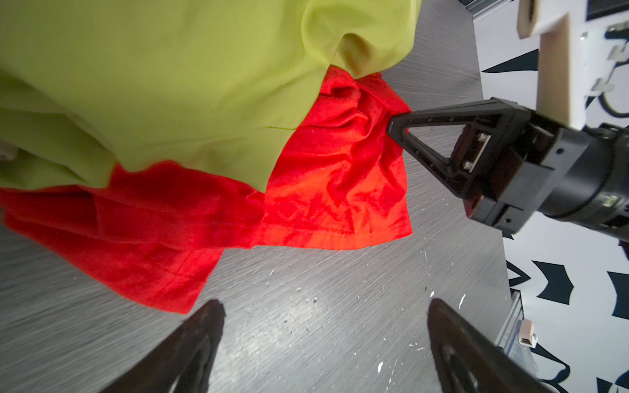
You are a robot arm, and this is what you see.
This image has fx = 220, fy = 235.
Q1. Still short of the cloth near (x=145, y=232) after the jaws advance 1.9 centimeters straight ahead? Reply YES or NO.
A1. YES

Q2. Does reaching the cloth near (x=145, y=232) mean moving the hand left or right?
A2. Left for the cloth near (x=145, y=232).

Q3. In the camera's picture, would you move the gripper up or down to point at the cloth near (x=145, y=232)?
A3. Looks like up.

